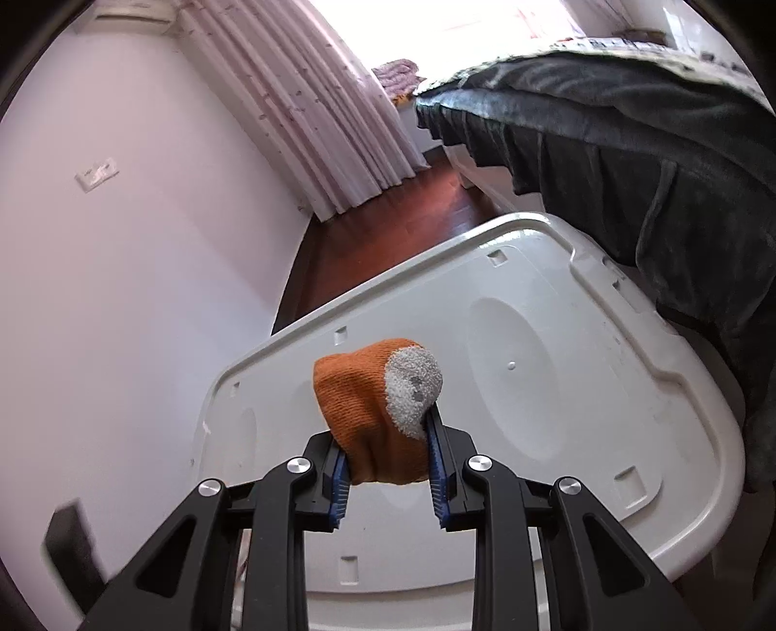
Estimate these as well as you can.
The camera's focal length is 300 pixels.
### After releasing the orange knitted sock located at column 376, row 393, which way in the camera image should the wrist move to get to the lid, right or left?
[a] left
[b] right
[b]

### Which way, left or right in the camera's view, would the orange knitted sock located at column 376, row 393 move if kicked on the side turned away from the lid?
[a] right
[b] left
[a]

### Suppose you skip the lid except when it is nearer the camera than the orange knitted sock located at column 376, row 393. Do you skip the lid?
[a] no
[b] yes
[b]

